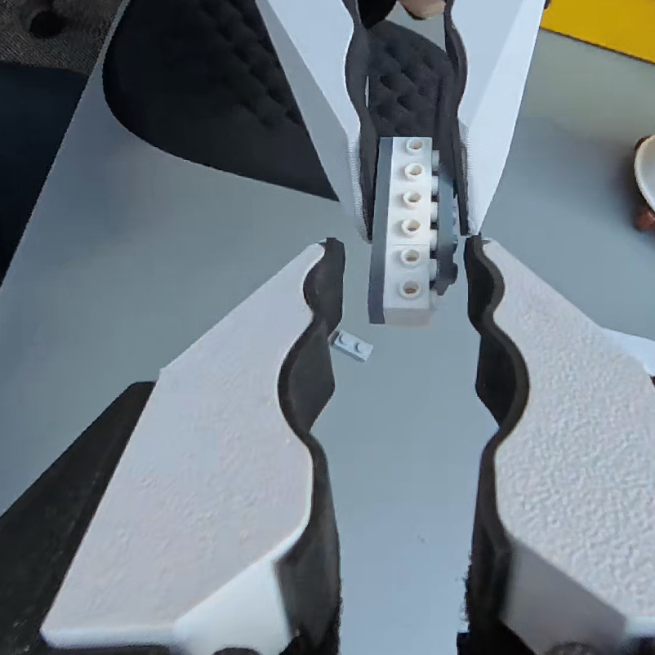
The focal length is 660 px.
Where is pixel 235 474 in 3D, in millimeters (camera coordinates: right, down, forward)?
(-10, 17, 82)

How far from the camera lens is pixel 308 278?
11.8cm

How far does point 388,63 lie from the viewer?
1.163 feet

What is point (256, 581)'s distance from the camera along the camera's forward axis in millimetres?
70

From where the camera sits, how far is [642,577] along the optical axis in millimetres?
65

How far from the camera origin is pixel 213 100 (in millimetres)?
317

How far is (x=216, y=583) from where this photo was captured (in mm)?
70

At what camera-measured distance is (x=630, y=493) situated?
0.073m

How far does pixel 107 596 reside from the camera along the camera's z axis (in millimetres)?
71

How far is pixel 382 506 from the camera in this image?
26.5 centimetres
